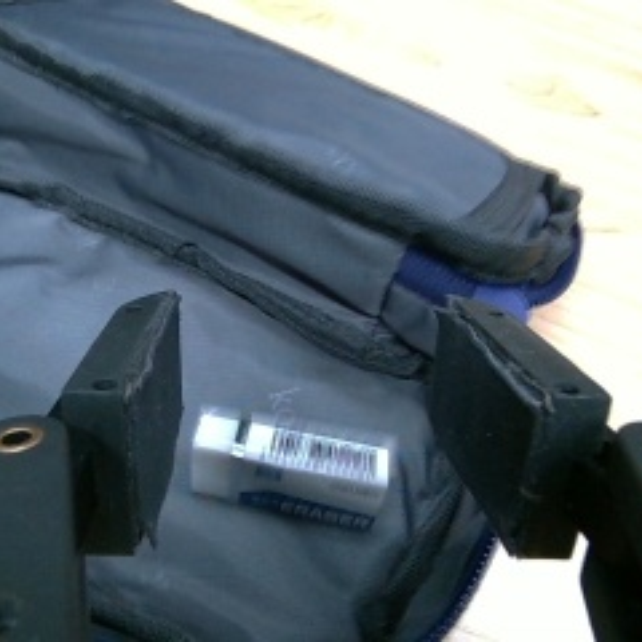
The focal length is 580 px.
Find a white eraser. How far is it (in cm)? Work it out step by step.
Location: (292, 464)
Endpoints: (194, 446), (387, 487)
Span in pixels = √((387 - 194)² + (487 - 446)²) = 197 px
True span ≈ 4.3 cm
Depth = focal length · true span / span in pixels = 580 · 4.3 / 197 = 12.7 cm
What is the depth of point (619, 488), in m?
0.065
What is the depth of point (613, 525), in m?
0.067
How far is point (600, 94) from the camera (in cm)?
24.0
